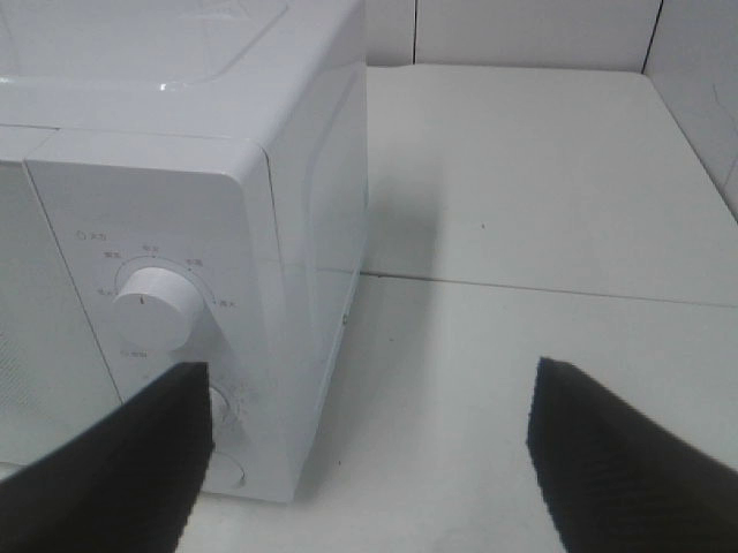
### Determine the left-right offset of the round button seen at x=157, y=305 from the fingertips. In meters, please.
0.090 m to the left

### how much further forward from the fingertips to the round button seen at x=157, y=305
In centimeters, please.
13.0 cm

